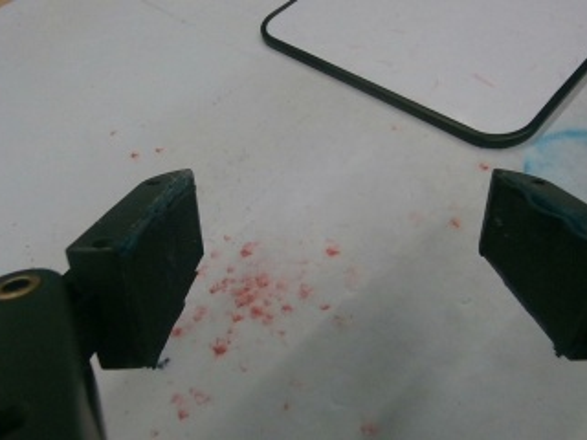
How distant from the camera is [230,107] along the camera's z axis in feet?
0.660

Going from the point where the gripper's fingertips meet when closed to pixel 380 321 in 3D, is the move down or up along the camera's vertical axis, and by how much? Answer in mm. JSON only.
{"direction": "down", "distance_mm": 38}

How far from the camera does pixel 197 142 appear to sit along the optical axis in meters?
0.192

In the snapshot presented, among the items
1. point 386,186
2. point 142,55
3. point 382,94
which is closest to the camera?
point 386,186

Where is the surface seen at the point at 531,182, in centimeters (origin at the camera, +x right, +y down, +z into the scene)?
(5.7, -0.9, 9.1)

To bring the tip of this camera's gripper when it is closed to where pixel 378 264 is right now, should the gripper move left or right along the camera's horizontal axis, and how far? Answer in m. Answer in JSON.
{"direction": "right", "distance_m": 0.018}

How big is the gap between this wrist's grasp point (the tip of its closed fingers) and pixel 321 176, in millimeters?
60

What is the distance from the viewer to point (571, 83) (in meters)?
0.161

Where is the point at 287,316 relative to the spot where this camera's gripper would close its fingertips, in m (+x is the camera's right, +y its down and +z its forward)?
(-0.014, 0.037, 0.029)

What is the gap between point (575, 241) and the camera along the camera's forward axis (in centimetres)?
7.2

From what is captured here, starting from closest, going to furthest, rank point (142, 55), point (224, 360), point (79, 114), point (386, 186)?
point (224, 360), point (386, 186), point (79, 114), point (142, 55)

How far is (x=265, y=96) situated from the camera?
201mm

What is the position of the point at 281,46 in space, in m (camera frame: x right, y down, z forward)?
(-0.006, -0.094, 0.216)

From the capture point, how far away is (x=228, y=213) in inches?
6.48

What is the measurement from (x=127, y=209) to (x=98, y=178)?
119mm

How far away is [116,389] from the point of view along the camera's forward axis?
0.134 metres

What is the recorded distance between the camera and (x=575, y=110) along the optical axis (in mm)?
157

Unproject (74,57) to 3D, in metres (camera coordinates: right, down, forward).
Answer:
(-0.136, -0.101, 0.257)

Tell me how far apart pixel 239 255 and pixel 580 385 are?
0.116m

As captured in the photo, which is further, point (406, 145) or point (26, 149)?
point (26, 149)

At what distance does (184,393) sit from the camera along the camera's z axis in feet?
0.423

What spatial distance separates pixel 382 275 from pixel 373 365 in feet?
0.100

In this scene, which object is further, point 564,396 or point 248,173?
point 248,173

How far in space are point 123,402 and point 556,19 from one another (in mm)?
247

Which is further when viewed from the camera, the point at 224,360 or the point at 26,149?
the point at 26,149

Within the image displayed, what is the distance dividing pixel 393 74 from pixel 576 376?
143mm

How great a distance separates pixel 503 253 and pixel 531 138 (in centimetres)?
8.5
